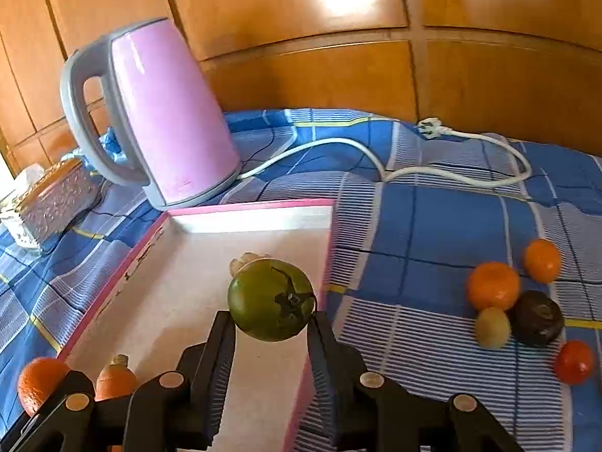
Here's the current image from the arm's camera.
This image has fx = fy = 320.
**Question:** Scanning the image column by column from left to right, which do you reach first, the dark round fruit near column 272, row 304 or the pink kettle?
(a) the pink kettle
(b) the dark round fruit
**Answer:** (a) the pink kettle

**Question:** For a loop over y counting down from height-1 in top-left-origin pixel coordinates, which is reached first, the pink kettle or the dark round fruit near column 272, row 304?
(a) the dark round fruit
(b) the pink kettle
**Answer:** (a) the dark round fruit

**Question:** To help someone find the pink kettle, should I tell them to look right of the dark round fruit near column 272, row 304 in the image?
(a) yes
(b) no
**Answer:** (b) no

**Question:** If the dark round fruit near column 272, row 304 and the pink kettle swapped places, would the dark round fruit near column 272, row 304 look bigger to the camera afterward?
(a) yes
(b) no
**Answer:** (b) no

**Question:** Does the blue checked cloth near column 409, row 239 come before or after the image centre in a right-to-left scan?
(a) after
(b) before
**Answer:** (b) before

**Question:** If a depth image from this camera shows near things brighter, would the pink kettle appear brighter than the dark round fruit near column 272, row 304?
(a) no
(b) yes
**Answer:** (a) no

